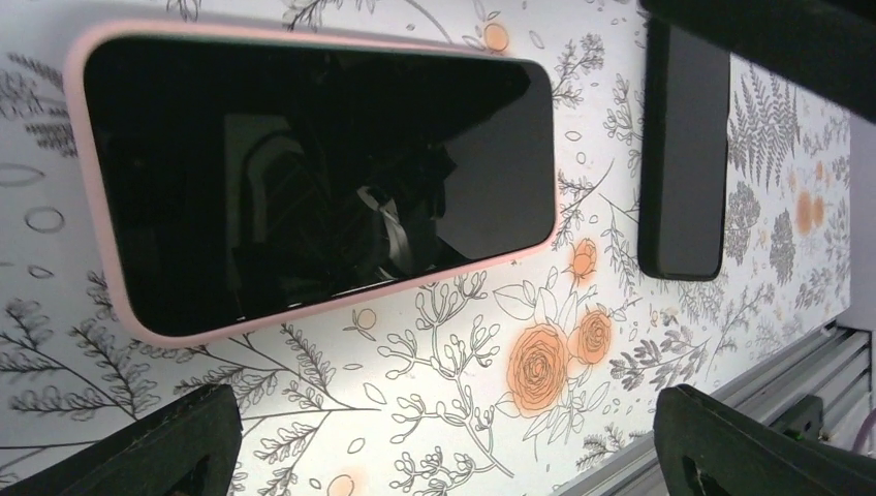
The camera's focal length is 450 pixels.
tell me up or down in the wrist image to point at the pink case located at x=101, y=33
Up
how much to move the arm left or right and up or down so it lines up with the black phone case located at x=658, y=74
Right 0.112m / up 0.055m
Along the direction of approach, how far does the pink case located at x=101, y=33 lie ahead of the tips?
Roughly 0.032m
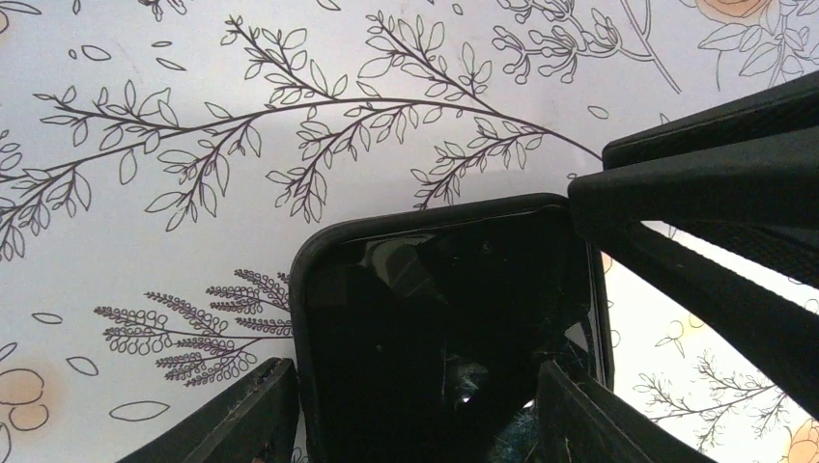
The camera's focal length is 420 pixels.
tell me up or down in the wrist image to point at the black phone case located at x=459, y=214
Up
Along the direction of approach, how far does the black phone case lie ahead of the tips?
Roughly 0.015m
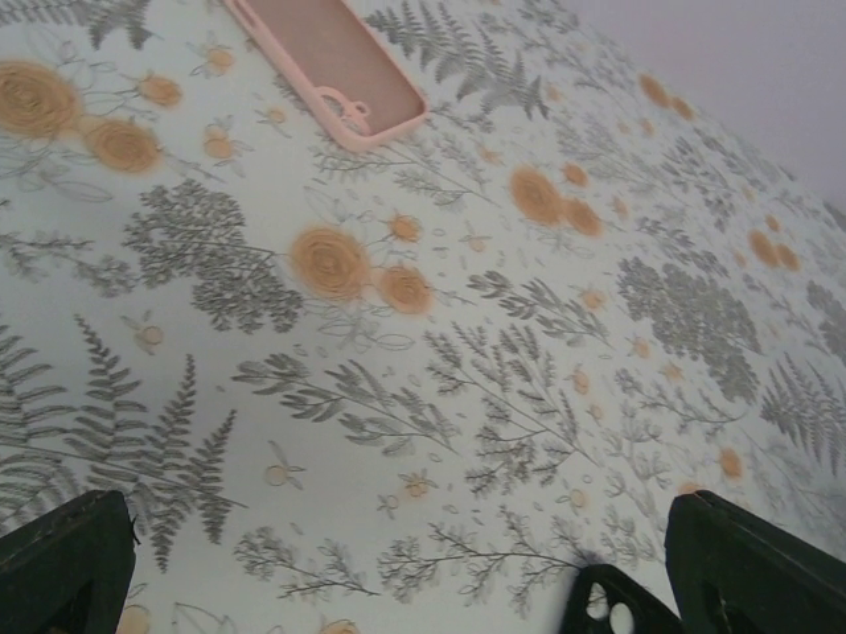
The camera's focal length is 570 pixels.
tell me up or down in the wrist image to point at the phone case located at x=365, y=102
Up
Along the direction of approach, how far does the phone case located at x=365, y=102 lie ahead of the tips?
Roughly 0.283m
